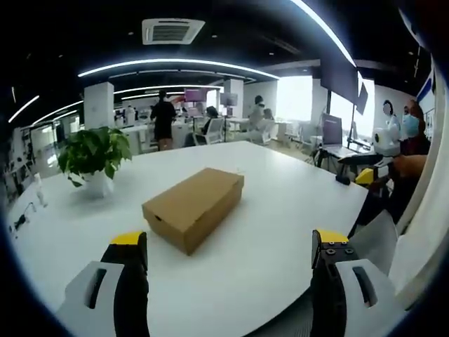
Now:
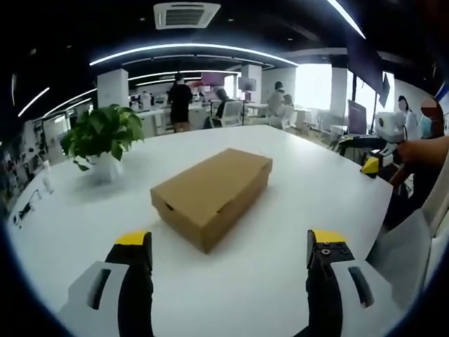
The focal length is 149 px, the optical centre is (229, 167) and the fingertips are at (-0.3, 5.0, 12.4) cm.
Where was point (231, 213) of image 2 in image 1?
[209, 222]
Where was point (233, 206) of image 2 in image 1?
[209, 216]
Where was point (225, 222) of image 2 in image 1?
[204, 230]
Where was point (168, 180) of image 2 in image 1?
[156, 197]
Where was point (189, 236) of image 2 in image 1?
[174, 242]
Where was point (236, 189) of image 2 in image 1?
[211, 202]
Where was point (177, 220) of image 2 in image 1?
[165, 229]
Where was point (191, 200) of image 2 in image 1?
[175, 212]
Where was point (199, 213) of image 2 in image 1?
[181, 221]
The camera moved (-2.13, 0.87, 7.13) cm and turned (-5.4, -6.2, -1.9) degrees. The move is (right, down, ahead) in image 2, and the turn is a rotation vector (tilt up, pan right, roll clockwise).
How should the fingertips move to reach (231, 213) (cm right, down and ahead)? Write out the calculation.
Match in image 1: (209, 222)
Lens distortion: small
Corrected for the turn = (209, 222) rotated by (5.4, 6.2, 1.9) degrees = (224, 206)
Shift in x = 224 - 231 = -7 px, too small to triangulate
Depth by eye ~ 28.3 cm
Right of the camera ~ 0.4 cm
Down from the camera ~ 9.1 cm
Offset = (right, down, depth) - fingertips = (0.4, 9.1, 28.3) - (-0.3, 5.0, 12.4) = (0.7, 4.1, 15.9) cm
Between the fingers? no
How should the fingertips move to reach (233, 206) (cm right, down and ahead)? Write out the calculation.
Match in image 1: (209, 216)
Lens distortion: small
Corrected for the turn = (209, 216) rotated by (5.4, 6.2, 1.9) degrees = (224, 200)
Shift in x = 224 - 233 = -9 px, too small to triangulate
Depth by eye ~ 27.6 cm
Right of the camera = (x - centre x) * depth / focal length = (233 - 229) * 27.6 / 149 = 0.7 cm
Down from the camera = (y - centre y) * depth / focal length = (206 - 167) * 27.6 / 149 = 7.2 cm
Offset = (right, down, depth) - fingertips = (0.7, 7.2, 27.6) - (-0.3, 5.0, 12.4) = (1.0, 2.2, 15.2) cm
Between the fingers? no
